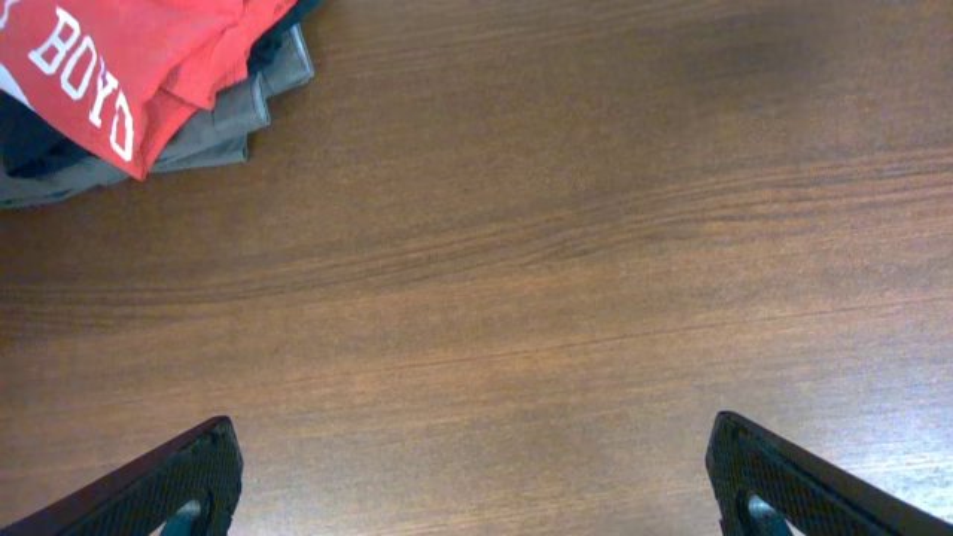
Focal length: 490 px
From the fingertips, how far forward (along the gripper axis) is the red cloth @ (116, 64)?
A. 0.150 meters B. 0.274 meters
B
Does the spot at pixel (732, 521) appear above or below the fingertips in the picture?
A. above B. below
B
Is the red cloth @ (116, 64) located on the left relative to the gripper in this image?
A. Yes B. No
A
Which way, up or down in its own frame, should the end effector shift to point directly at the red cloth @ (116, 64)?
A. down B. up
B
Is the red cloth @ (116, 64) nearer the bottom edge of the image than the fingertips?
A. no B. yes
A
